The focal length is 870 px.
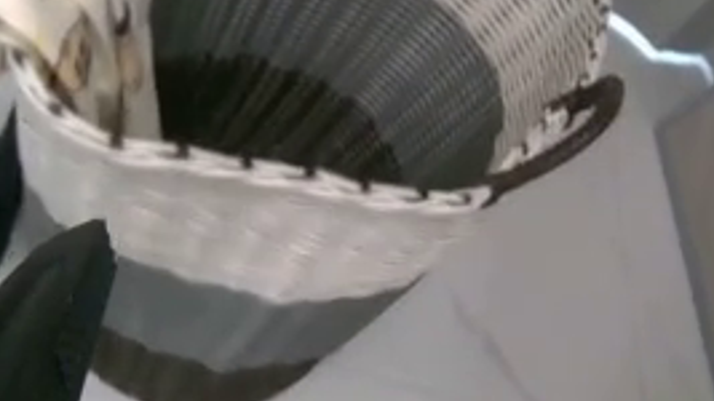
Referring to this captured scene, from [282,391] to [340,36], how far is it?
14.06 inches

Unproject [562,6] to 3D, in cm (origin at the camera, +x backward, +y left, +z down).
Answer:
(-78.5, -18.2, -17.2)

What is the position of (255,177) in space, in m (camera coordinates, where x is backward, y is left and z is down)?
(-0.470, 0.055, -0.012)

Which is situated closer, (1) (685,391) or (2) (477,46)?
(2) (477,46)

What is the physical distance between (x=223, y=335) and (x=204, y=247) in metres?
0.135

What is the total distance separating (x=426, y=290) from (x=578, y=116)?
19.30 inches

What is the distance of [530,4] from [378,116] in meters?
0.208

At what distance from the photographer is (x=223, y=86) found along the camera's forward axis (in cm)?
90.4

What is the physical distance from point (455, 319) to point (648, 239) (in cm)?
39.7

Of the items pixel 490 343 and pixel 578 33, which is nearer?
pixel 578 33

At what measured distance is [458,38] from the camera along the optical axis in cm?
86.3

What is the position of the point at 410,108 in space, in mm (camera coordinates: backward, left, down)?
(-919, -55, -96)

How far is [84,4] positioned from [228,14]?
370 millimetres

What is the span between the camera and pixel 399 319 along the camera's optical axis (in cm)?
100.7

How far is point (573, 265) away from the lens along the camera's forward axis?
3.847ft

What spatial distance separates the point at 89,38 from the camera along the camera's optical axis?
0.484m

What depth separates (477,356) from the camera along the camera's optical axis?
1027mm

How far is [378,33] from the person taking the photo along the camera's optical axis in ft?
2.885

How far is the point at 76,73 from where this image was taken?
0.473 metres

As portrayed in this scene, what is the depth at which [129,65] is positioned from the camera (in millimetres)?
531
